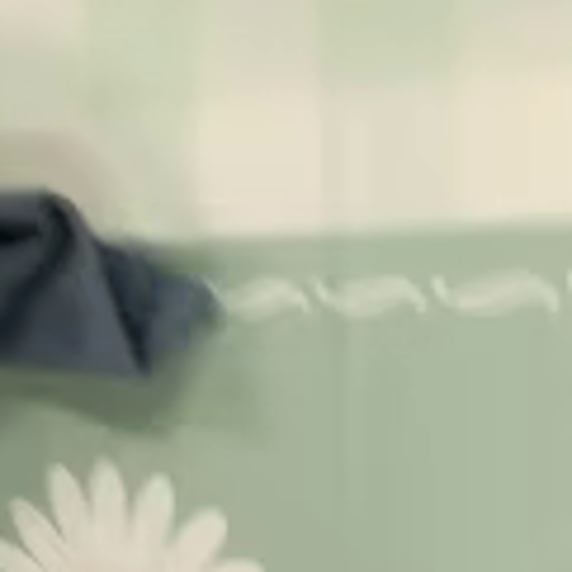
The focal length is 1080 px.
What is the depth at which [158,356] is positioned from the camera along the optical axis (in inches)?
13.53

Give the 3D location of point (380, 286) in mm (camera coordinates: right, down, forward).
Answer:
(27, 0, 314)

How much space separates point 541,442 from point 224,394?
3.89 inches

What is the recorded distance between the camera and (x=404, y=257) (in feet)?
1.019

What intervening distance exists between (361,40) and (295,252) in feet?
0.204

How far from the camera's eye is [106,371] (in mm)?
331

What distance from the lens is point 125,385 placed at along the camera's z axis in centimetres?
35.4

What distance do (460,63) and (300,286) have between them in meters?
0.076

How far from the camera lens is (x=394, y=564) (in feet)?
1.031

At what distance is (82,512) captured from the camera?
1.199 ft

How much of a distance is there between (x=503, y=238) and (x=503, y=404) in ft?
0.147

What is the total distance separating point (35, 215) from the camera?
12.75 inches

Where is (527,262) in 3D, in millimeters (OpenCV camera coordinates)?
(64, -6, 295)

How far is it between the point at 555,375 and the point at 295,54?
118 millimetres

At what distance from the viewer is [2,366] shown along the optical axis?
0.377 metres

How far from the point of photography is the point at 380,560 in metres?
0.316

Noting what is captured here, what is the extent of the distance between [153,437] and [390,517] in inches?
3.32

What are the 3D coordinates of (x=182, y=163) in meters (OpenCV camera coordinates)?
(-0.032, -0.038, 0.340)
